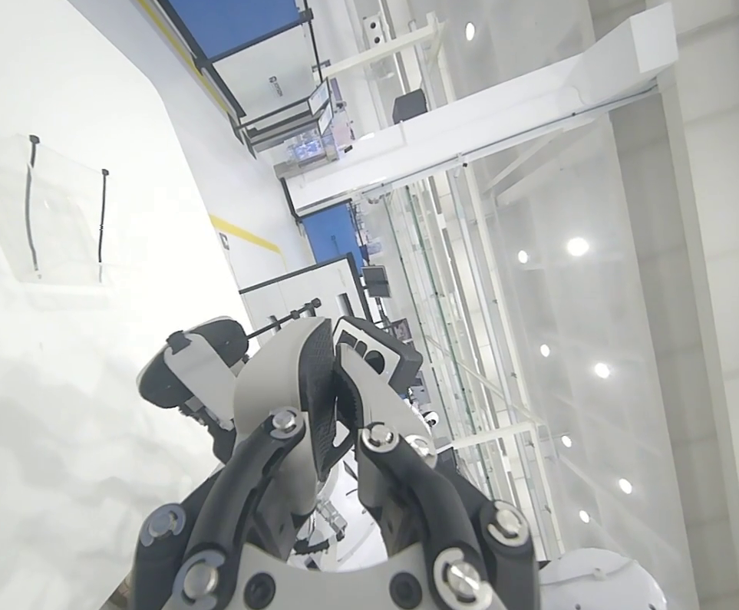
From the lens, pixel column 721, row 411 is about 3378 millimetres away.
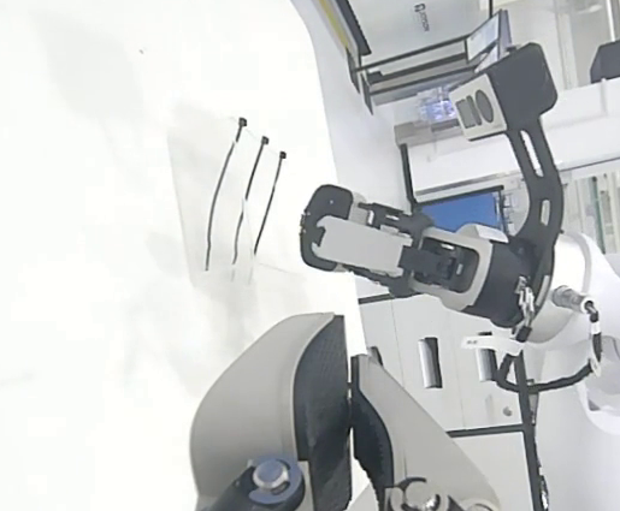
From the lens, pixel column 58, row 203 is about 246 millimetres away.
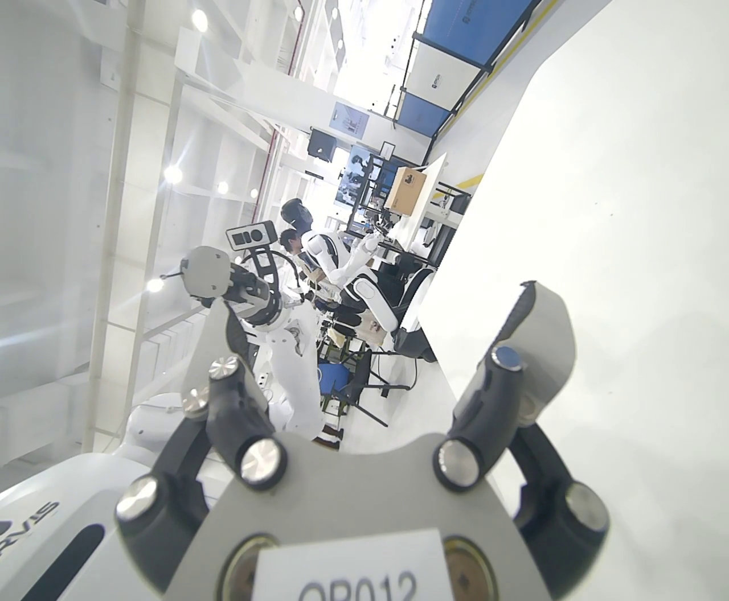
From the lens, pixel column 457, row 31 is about 2783 millimetres away.
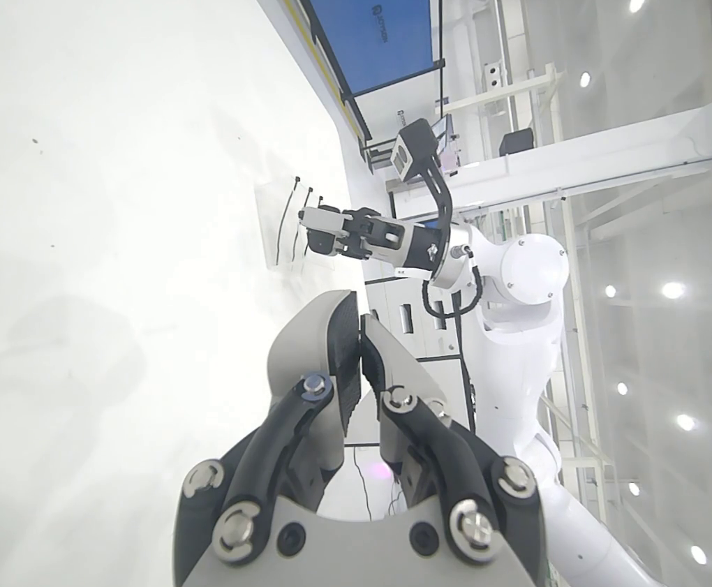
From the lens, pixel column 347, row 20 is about 1753 millimetres away.
